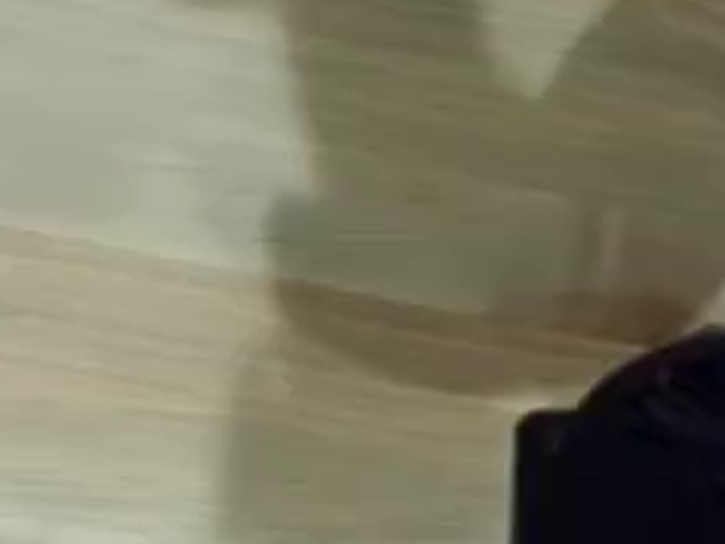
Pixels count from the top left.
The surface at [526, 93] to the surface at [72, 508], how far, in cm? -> 20.1
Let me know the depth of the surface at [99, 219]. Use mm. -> 360
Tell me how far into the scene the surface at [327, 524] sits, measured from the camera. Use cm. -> 38.8
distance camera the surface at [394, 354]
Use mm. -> 380
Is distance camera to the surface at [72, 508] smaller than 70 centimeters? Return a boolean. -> True
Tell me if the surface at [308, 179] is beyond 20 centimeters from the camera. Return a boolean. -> True
